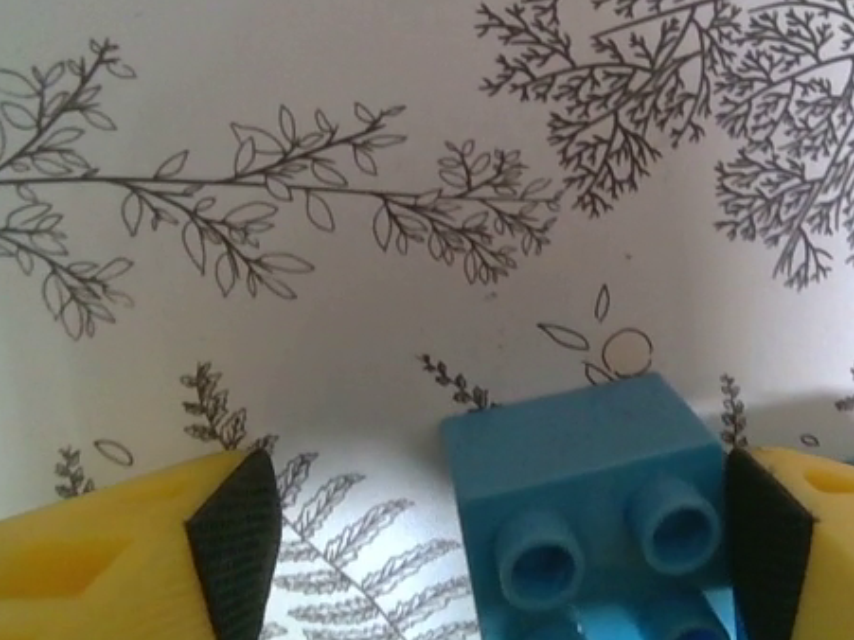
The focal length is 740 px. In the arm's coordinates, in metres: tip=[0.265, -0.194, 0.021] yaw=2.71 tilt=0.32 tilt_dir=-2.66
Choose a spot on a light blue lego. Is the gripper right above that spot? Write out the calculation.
Light blue lego: at (603, 525)
Going straight down, the gripper lands at: (499, 483)
Gap right in the picture ≈ 0.010 m
Gap up in the picture ≈ 0.000 m
Picture right, in the arm's axes = (cos(yaw), sin(yaw)) = (cos(2.71), sin(2.71)) = (-0.908, 0.418)
Picture up, in the arm's axes = (-sin(yaw), cos(yaw)) = (-0.418, -0.908)
Move = gap right × picture right + gap up × picture up = 0.010 × (-0.908, 0.418) + 0.000 × (-0.418, -0.908) = (-0.009, 0.004) m
New position = tip + move = (0.265, -0.194) + (-0.009, 0.004) = (0.256, -0.190) m
Length of the move = √((-0.009)² + 0.004²) = 0.010 m
Lined up (within 0.02 m)? 0.010 < 0.02, so yes
